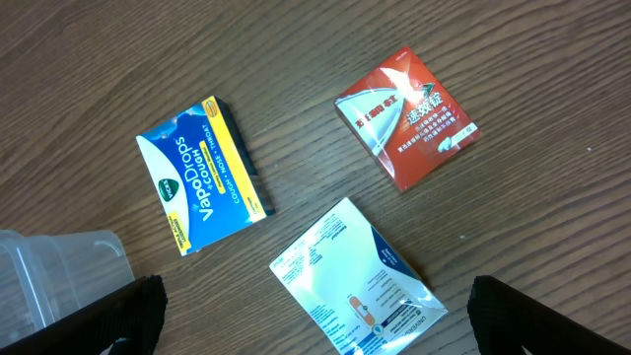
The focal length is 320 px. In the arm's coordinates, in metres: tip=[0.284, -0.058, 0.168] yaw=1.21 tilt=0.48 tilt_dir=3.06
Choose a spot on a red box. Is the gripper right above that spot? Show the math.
Red box: at (408, 121)
Spot straight below the gripper: (341, 229)
Gap right in the image ≈ 0.049 m
Gap up in the image ≈ 0.079 m
Image right, in the arm's axes = (cos(yaw), sin(yaw)) = (cos(1.21), sin(1.21)) = (0.353, 0.936)
Image up, in the arm's axes = (-sin(yaw), cos(yaw)) = (-0.936, 0.353)
Move = gap right · image right + gap up · image up = 0.049 · (0.353, 0.936) + 0.079 · (-0.936, 0.353) = (-0.057, 0.074) m
New position = tip + move = (0.284, -0.058) + (-0.057, 0.074) = (0.227, 0.016) m
Distance to move = √((-0.057)² + 0.074²) = 0.093 m
Lined up (within 0.02 m)? 0.093 ≥ 0.02, so no
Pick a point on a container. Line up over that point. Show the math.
Container: at (62, 270)
Spot straight below the gripper: (341, 229)
Gap right in the image ≈ -0.201 m
Gap up in the image ≈ -0.031 m
Image right, in the arm's axes = (cos(yaw), sin(yaw)) = (cos(1.21), sin(1.21)) = (0.353, 0.936)
Image up, in the arm's axes = (-sin(yaw), cos(yaw)) = (-0.936, 0.353)
Move = gap right · image right + gap up · image up = -0.201 · (0.353, 0.936) + (-0.031) · (-0.936, 0.353) = (-0.042, -0.199) m
New position = tip + move = (0.284, -0.058) + (-0.042, -0.199) = (0.242, -0.257) m
Distance to move = √((-0.042)² + (-0.199)²) = 0.203 m
Lined up to begin with (within 0.02 m)? 0.203 ≥ 0.02, so no
